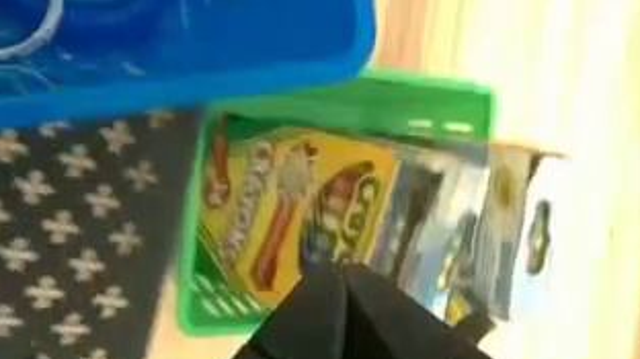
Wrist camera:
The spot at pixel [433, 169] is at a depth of 261 mm.
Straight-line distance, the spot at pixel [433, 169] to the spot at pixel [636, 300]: 315 mm.
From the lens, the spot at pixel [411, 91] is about 313 mm away.
